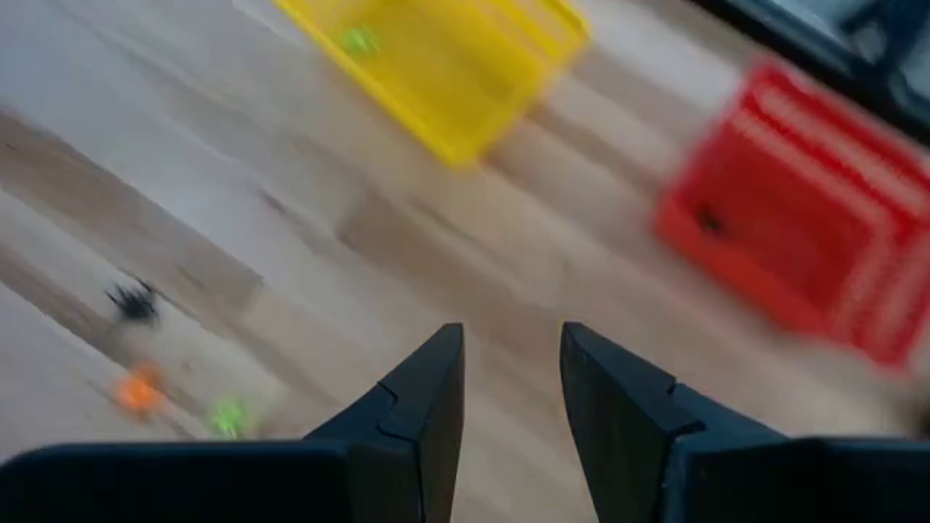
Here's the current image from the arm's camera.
true width of the small orange spider near (137, 391) = 2.5 cm
lens-to-black spider near (134, 299) distance = 27.9 cm
